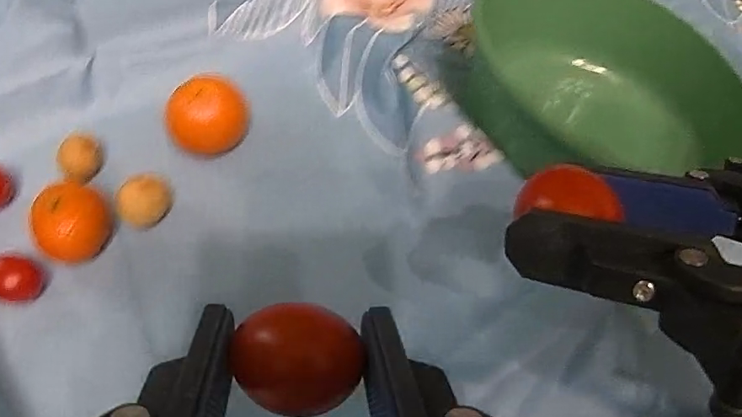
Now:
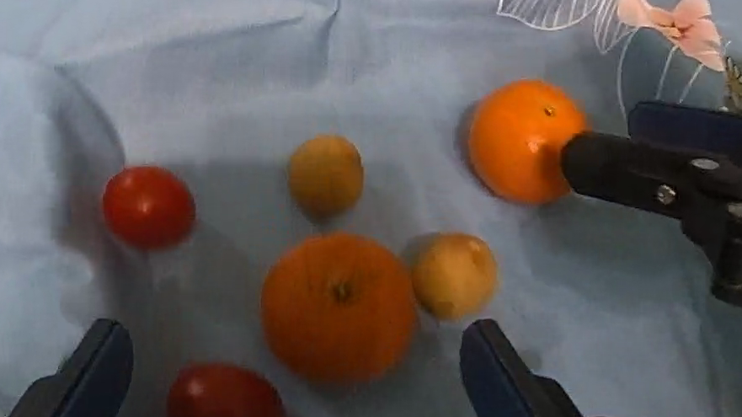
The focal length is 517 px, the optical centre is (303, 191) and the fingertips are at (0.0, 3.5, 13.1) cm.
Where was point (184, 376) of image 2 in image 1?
out of view
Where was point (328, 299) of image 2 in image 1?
[47, 209]
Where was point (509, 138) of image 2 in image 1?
[179, 117]
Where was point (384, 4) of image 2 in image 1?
[133, 47]
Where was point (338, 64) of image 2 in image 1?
[100, 91]
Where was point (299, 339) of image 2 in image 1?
[43, 237]
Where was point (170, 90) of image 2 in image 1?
[5, 122]
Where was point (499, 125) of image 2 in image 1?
[171, 109]
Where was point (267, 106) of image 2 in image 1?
[58, 123]
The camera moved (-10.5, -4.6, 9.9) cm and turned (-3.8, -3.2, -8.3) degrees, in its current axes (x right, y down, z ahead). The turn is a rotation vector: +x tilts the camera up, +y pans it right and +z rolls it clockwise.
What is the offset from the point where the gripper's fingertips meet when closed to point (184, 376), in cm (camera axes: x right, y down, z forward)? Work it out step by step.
Same point in image 1: out of view, so can't triangulate
Depth by eye ≈ 11.5 cm
Right of the camera ≈ -2.8 cm
Down from the camera ≈ 4.4 cm
Offset = (right, down, depth) − fingertips = (-2.8, 4.4, 11.5) − (0.0, 3.5, 13.1) = (-2.8, 0.9, -1.6) cm
Between the fingers? maybe
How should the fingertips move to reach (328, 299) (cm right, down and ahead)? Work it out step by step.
Same point in image 1: (47, 209)
Lens distortion: too large to triangulate
Depth by eye ≈ 11.5 cm
Right of the camera = (x − centre x) × depth ÷ focal length = (328 − 303) × 11.5 ÷ 517 = 0.6 cm
Down from the camera = (y − centre y) × depth ÷ focal length = (299 − 191) × 11.5 ÷ 517 = 2.4 cm
Offset = (right, down, depth) − fingertips = (0.6, 2.4, 11.5) − (0.0, 3.5, 13.1) = (0.6, -1.1, -1.6) cm
Between the fingers? maybe
